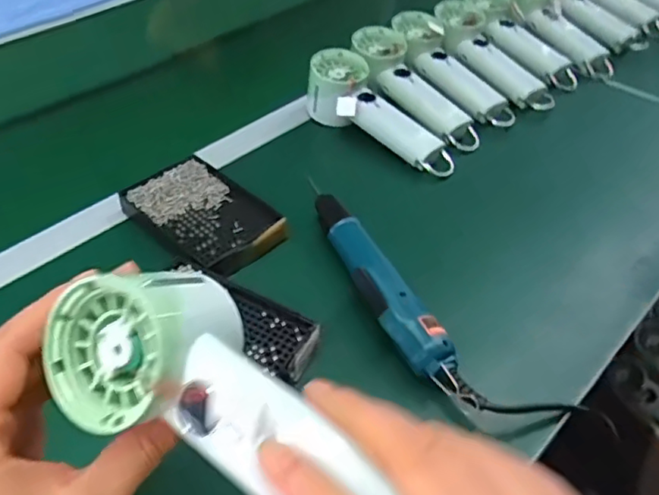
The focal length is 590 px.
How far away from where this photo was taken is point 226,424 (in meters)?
0.230

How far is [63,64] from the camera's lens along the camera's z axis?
1.578 m

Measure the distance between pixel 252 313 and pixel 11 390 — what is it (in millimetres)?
231

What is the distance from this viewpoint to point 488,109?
0.657 m

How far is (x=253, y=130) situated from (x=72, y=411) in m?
0.464

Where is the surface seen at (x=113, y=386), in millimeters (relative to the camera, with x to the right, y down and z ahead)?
(-92, 59, 247)

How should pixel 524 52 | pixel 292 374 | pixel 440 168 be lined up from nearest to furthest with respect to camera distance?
pixel 292 374 → pixel 440 168 → pixel 524 52

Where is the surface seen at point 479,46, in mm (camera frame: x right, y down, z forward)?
(186, -249, 733)

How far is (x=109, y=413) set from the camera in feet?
0.798

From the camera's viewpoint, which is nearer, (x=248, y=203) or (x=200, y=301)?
(x=200, y=301)

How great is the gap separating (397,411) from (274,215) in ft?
1.100

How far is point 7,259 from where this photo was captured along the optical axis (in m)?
0.523

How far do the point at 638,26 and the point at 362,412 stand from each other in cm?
84.8

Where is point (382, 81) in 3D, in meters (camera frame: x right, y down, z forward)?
(0.061, -0.191, 0.677)

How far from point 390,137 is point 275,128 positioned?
138mm

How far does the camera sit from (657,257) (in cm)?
53.2

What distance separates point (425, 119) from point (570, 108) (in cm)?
18.2

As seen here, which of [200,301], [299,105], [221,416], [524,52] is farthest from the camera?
[524,52]

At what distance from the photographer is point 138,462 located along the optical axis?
25.5 centimetres

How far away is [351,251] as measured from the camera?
1.616 ft

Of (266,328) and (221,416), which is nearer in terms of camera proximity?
(221,416)

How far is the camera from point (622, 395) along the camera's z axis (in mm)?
938

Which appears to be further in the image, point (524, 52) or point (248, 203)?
point (524, 52)
